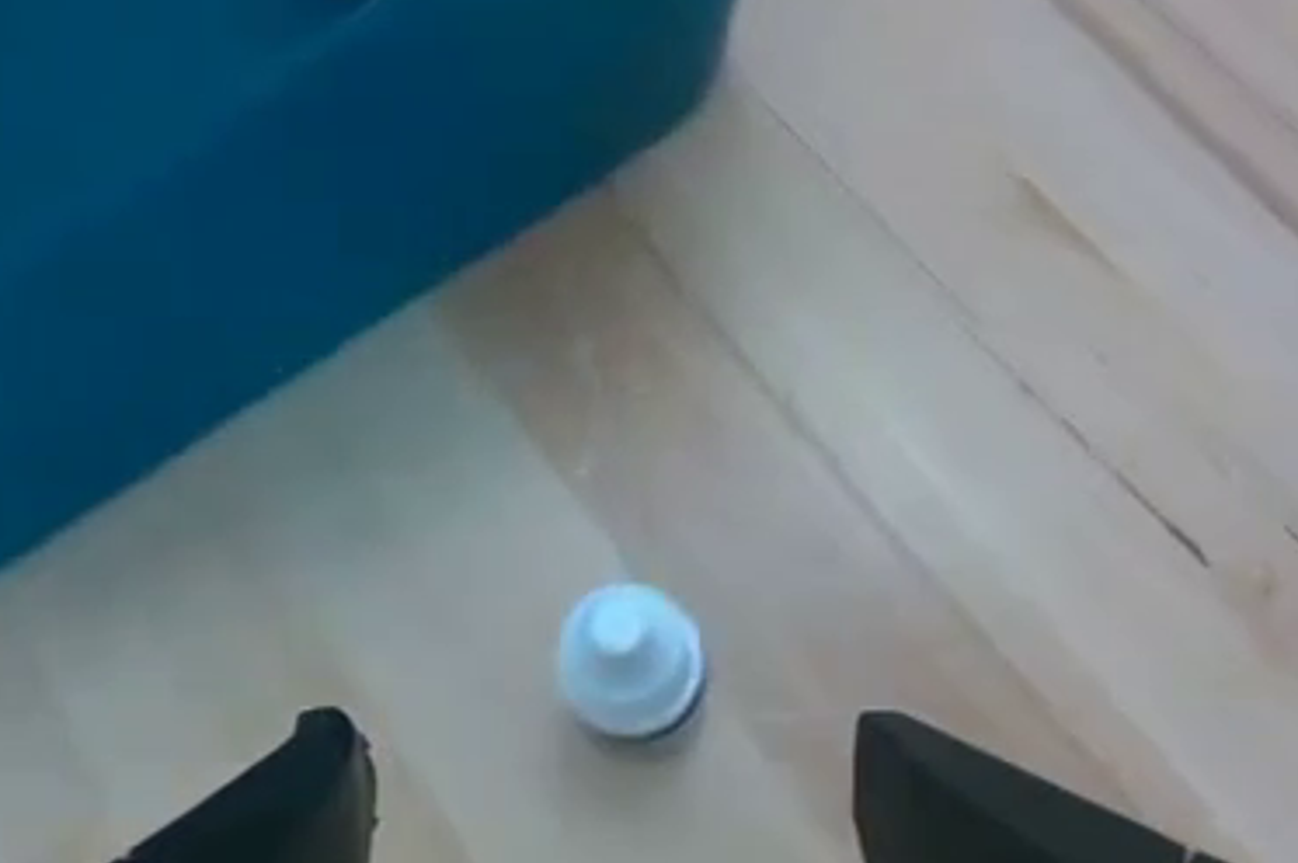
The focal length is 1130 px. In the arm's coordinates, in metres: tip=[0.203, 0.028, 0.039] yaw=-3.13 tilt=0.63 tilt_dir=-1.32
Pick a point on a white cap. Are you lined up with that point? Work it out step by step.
White cap: at (631, 655)
Where the gripper would land if lowered vertically: (650, 783)
Offset right in the picture ~ 0.000 m
Offset up in the picture ~ 0.013 m
Picture right, in the arm's axes = (cos(yaw), sin(yaw)) = (cos(-3.13), sin(-3.13)) = (-1.000, -0.012)
Picture up, in the arm's axes = (-sin(yaw), cos(yaw)) = (0.012, -1.000)
Move = offset right * picture right + offset up * picture up = 0.000 * (-1.000, -0.012) + 0.013 * (0.012, -1.000) = (0.000, -0.013) m
Target = tip + move = (0.203, 0.028) + (0.000, -0.013) = (0.203, 0.015) m
Distance to move = sqrt(0.000**2 + (-0.013)**2) = 0.013 m
Lined up (within 0.02 m)? 0.013 < 0.02, so yes
